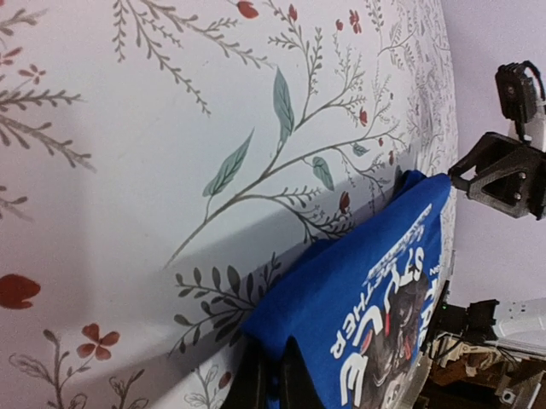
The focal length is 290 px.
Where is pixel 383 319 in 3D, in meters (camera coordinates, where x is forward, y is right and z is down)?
(0.167, 0.073, 0.076)

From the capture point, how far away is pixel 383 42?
18.2 cm

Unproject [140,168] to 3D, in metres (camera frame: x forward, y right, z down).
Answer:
(0.070, -0.034, -0.008)

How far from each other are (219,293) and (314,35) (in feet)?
0.382

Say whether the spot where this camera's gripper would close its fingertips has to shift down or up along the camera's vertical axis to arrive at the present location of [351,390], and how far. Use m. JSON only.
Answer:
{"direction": "down", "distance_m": 0.058}

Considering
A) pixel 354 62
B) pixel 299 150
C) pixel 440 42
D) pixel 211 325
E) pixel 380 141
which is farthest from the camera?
pixel 440 42

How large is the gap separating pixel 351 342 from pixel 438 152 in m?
0.311

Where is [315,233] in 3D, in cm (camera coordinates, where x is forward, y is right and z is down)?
(13.2, 2.0, 1.5)

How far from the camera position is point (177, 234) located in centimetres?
8.0

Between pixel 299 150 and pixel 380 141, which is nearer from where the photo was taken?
pixel 299 150

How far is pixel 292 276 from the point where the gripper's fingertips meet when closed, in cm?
2.8

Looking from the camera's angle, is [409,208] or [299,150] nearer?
[299,150]

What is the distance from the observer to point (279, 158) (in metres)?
0.109

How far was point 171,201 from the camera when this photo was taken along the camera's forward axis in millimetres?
78

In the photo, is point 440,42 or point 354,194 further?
point 440,42

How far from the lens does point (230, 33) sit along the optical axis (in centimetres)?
8.5

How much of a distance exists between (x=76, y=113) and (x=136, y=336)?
0.202 ft

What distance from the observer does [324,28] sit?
12.4 centimetres

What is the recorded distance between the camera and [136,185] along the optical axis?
2.72 inches

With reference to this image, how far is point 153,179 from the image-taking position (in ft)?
0.239

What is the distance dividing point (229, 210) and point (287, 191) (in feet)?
0.096

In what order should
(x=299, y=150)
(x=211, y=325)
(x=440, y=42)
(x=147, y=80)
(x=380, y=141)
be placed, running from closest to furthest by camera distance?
(x=147, y=80), (x=211, y=325), (x=299, y=150), (x=380, y=141), (x=440, y=42)

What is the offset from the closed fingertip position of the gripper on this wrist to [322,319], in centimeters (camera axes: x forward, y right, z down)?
(1.7, 2.1, -0.4)

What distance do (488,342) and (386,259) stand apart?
0.537m

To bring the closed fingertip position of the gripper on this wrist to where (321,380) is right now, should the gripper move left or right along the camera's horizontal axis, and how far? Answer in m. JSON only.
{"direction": "right", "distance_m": 0.023}

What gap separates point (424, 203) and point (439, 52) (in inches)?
13.74

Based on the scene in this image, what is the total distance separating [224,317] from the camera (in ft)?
0.314
